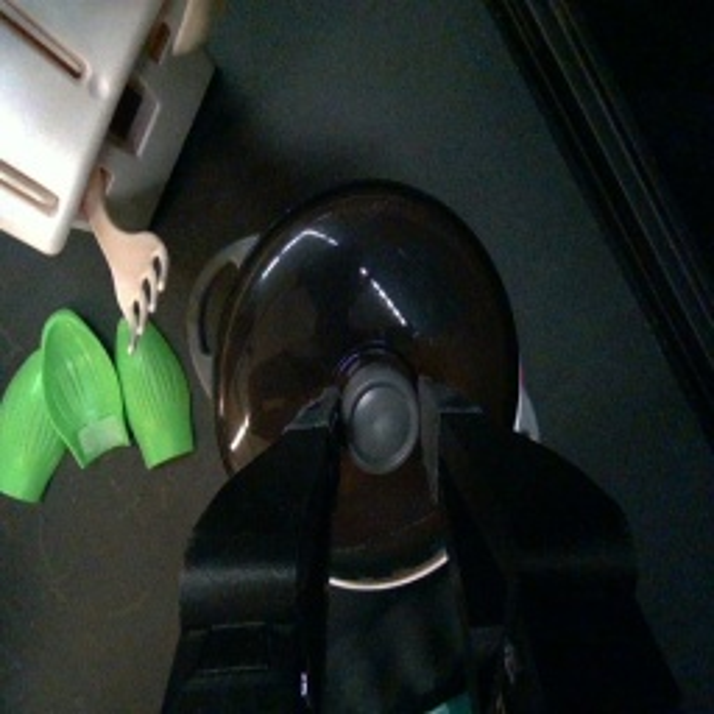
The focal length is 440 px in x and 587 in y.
### Which has more distance from the camera: the point at 40,62 or the point at 297,285? Reply in plain English.
In this photo, of the point at 297,285 and the point at 40,62, the more distant one is the point at 297,285.

### depth of the point at 138,614
(Unit: centimetres) Reply in plain English.
The point at 138,614 has a depth from the camera of 22.1 cm.

### If you stretched a string from the point at 138,614 straight to the point at 603,277, how long would it be? (Unit: centimetres) Reply in plain English.
The real-world distance between the point at 138,614 and the point at 603,277 is approximately 27.1 cm.

